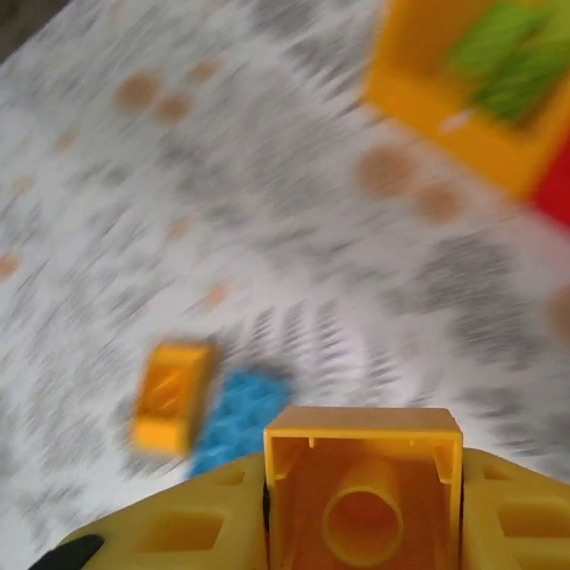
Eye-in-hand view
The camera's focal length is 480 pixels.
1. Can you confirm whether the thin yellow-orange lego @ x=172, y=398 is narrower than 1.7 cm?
no
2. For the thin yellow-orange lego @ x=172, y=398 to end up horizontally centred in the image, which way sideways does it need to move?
right
